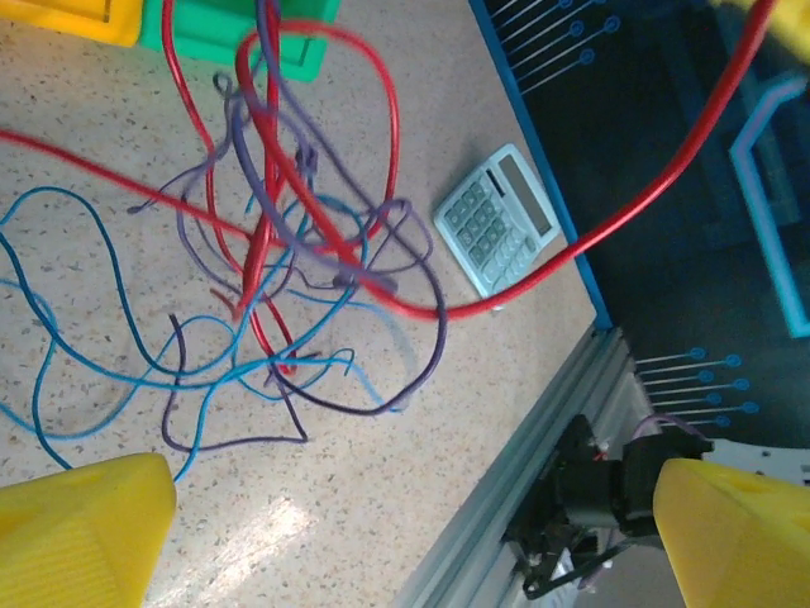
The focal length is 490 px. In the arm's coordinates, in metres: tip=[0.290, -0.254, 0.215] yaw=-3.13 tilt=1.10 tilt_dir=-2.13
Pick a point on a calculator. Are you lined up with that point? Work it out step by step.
Calculator: at (498, 218)
Spot straight below the gripper: (95, 486)
Offset right in the image ≈ 0.299 m
Offset up in the image ≈ 0.259 m
Image right, in the arm's axes = (cos(yaw), sin(yaw)) = (cos(-3.13), sin(-3.13)) = (-1.000, -0.012)
Image up, in the arm's axes = (-sin(yaw), cos(yaw)) = (0.012, -1.000)
Move = offset right × image right + offset up × image up = 0.299 × (-1.000, -0.012) + 0.259 × (0.012, -1.000) = (-0.296, -0.263) m
Target = tip + move = (0.290, -0.254) + (-0.296, -0.263) = (-0.006, -0.517) m
Distance to move = √((-0.296)² + (-0.263)²) = 0.396 m
Lined up (within 0.02 m)? 0.396 ≥ 0.02, so no
